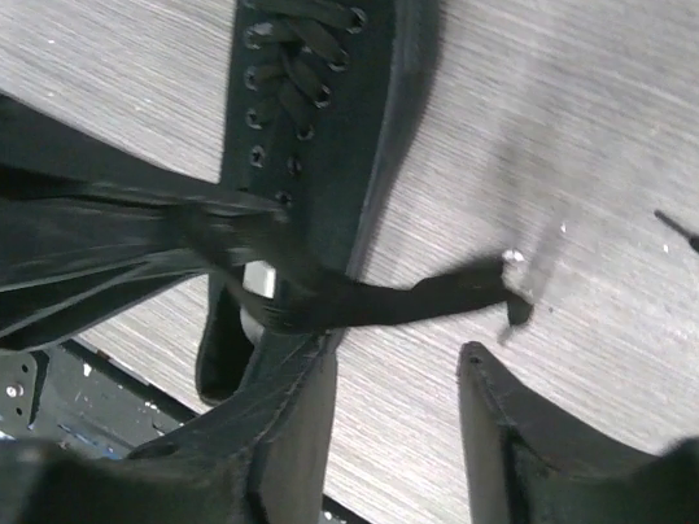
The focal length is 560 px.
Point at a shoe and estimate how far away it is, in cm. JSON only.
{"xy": [336, 29], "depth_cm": 22.7}
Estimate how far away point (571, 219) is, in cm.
25.7
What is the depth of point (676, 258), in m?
0.25
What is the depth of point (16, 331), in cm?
14.7
